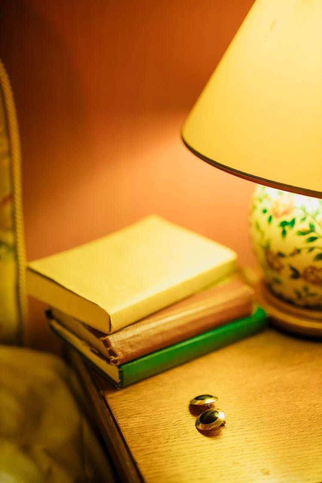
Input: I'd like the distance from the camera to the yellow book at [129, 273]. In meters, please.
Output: 0.685 m
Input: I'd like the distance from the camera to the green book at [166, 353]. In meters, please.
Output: 0.663 m
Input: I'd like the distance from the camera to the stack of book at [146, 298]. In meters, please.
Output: 0.650 m
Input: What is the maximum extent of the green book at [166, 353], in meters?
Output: 0.172 m
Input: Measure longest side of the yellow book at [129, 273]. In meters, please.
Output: 0.204 m
